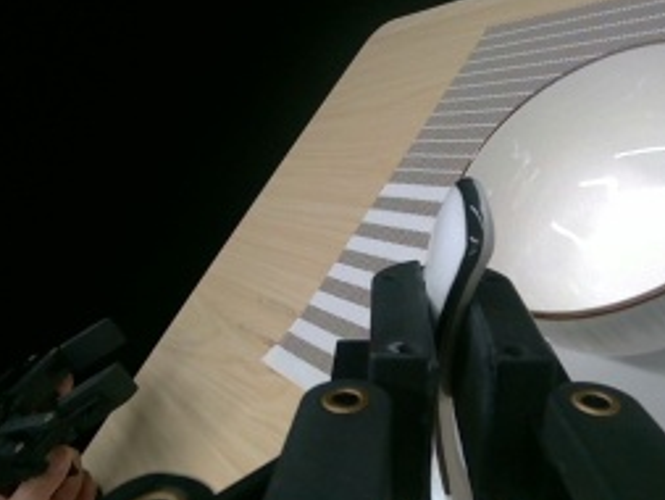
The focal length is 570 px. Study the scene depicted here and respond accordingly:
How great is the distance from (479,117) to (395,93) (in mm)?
125

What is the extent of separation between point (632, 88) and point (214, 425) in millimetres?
315

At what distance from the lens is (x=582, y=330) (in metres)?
0.160

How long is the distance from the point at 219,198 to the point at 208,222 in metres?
0.049

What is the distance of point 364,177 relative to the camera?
0.435 meters

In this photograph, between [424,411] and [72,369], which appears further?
[72,369]

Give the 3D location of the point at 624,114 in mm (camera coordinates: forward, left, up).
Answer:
(210, -111, 52)

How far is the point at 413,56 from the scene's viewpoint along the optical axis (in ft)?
1.640

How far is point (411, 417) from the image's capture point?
0.077 m

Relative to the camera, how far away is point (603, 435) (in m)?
0.060

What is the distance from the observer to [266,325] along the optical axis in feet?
1.350

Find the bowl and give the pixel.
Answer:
[650,188]

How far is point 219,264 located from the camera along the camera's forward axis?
52.9 cm

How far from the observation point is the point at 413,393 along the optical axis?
0.251 feet

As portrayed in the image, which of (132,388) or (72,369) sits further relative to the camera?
(72,369)

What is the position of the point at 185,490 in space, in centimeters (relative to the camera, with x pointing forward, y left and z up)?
(5.9, 1.5, -2.5)

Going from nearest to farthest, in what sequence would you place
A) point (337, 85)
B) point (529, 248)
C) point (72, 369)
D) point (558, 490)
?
point (558, 490) < point (529, 248) < point (72, 369) < point (337, 85)

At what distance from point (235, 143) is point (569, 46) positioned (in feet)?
2.693
